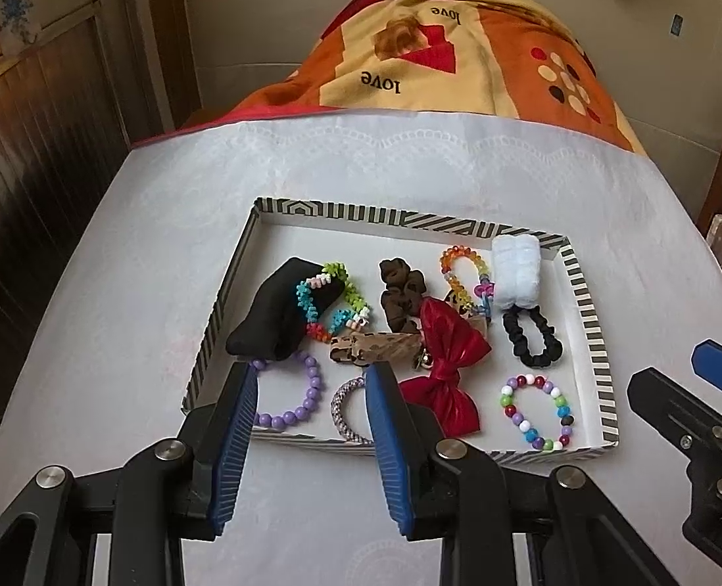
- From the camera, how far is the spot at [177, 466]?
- 7.0 centimetres
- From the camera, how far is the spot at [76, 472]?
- 23.1 centimetres
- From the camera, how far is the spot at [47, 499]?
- 5.2 centimetres
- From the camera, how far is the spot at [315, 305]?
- 33.4 centimetres
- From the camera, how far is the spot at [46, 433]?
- 24.2 centimetres
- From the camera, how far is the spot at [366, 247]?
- 39.7 centimetres
